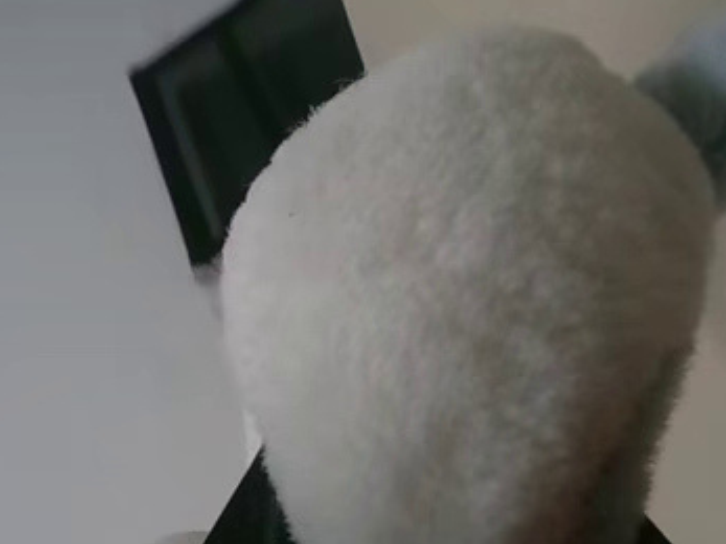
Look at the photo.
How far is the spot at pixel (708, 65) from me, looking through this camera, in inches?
3.2 inches
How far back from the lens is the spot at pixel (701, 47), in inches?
3.3 inches
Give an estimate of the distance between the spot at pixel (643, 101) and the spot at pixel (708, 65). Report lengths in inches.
0.8 inches
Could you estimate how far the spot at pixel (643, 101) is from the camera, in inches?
2.7 inches
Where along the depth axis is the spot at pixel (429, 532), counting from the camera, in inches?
2.2 inches
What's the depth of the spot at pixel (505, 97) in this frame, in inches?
2.5 inches
